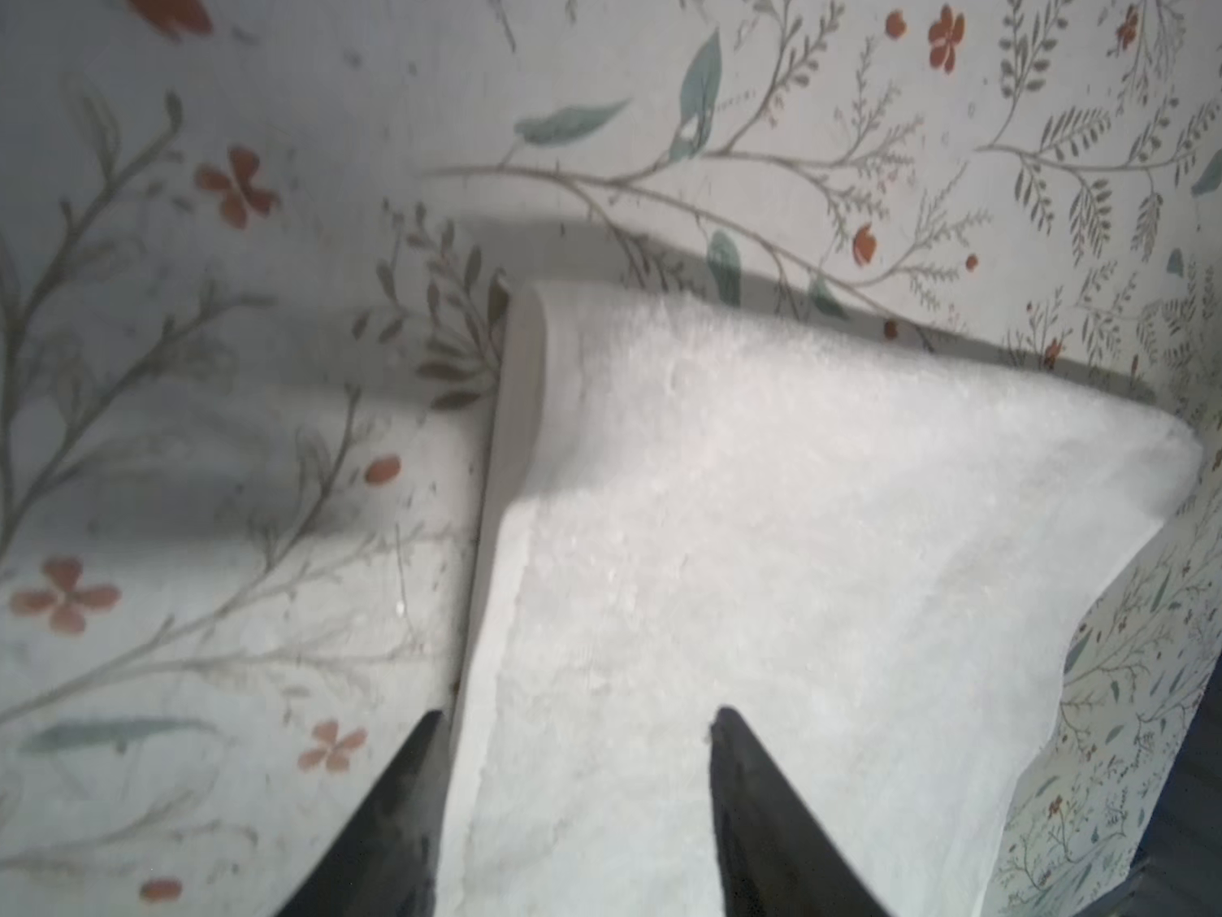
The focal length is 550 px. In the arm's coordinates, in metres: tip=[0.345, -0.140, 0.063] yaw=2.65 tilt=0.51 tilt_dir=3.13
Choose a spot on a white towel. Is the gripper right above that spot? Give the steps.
White towel: at (818, 528)
Where the gripper would land: (489, 611)
Offset right in the picture ≈ 0.108 m
Offset up in the picture ≈ 0.001 m
Picture right, in the arm's axes = (cos(yaw), sin(yaw)) = (cos(2.65), sin(2.65)) = (-0.882, 0.472)
Picture up, in the arm's axes = (-sin(yaw), cos(yaw)) = (-0.472, -0.882)
Move = offset right × picture right + offset up × picture up = 0.108 × (-0.882, 0.472) + 0.001 × (-0.472, -0.882) = (-0.096, 0.050) m
Target = tip + move = (0.345, -0.140) + (-0.096, 0.050) = (0.249, -0.090) m
Distance to move = √((-0.096)² + 0.050²) = 0.108 m
Lined up (within 0.02 m)? 0.108 ≥ 0.02, so no
